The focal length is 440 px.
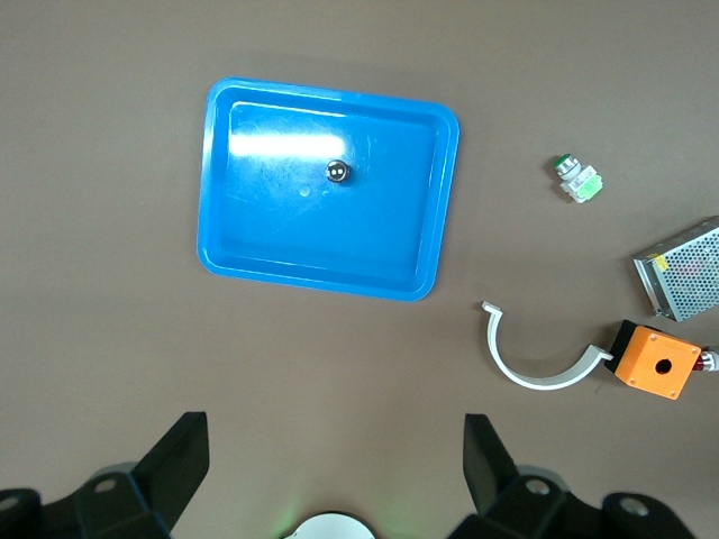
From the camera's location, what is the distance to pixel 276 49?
56.8 centimetres

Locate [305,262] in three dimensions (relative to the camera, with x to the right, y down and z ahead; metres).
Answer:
(-0.082, -0.017, 0.619)

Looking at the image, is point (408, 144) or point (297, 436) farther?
point (297, 436)

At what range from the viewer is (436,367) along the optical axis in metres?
0.64

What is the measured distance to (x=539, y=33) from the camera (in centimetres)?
55.1

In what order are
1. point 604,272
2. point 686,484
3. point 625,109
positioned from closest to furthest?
point 625,109, point 604,272, point 686,484

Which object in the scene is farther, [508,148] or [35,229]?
[35,229]

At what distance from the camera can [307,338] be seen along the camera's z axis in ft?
2.11

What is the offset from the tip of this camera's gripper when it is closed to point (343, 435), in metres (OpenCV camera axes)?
(-0.020, 0.186, 0.505)

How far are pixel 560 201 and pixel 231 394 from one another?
0.55 m

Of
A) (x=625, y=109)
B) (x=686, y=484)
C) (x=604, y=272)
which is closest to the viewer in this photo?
(x=625, y=109)

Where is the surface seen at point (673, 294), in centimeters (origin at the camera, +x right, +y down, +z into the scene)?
(41.5, 2.7, 57.7)

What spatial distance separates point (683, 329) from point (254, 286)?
2.022 ft

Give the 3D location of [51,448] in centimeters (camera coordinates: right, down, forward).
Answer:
(-50.2, 28.1, 69.5)

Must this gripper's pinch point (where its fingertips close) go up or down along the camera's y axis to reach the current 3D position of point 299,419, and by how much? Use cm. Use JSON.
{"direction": "down", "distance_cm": 16.1}

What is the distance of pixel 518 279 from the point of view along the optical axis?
0.61 m

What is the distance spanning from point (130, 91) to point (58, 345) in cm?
39.4

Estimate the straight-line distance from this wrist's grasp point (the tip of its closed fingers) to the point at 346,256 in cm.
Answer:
46.0

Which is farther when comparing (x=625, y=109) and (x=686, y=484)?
(x=686, y=484)

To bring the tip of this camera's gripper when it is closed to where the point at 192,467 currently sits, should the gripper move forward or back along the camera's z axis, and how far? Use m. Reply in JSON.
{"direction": "back", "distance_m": 0.026}

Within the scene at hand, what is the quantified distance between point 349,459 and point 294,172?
44.3cm

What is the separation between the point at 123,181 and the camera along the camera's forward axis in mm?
608

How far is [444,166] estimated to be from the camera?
56.3 centimetres

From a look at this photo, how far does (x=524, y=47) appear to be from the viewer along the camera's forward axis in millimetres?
555

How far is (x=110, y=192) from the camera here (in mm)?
612

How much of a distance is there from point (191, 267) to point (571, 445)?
0.63 meters

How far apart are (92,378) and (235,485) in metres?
0.28
